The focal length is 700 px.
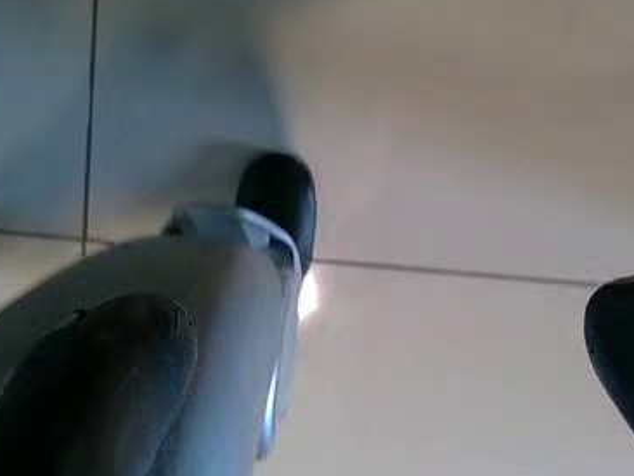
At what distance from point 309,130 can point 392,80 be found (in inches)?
3.27

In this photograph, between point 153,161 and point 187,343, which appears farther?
point 153,161

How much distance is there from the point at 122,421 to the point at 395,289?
1.890ft

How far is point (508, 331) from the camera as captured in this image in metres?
0.66

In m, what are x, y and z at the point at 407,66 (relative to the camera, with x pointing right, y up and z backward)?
(0.077, 0.146, -0.594)

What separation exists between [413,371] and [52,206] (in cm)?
36.0

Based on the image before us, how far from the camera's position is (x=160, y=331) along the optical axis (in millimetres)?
92

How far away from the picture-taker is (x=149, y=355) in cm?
8.7

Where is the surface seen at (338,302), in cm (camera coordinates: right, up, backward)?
(2.0, -6.0, -64.5)

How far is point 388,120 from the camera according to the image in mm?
604

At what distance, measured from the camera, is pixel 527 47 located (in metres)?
0.60

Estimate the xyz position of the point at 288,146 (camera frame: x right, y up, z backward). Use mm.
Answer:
(-25, 79, -606)

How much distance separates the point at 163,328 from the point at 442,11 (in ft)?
1.81

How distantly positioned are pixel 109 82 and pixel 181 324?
0.53m

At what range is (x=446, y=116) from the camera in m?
0.61

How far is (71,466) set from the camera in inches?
2.68

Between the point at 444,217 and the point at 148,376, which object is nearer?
the point at 148,376

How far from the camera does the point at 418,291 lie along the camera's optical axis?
2.119 ft

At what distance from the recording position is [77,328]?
3.43 inches
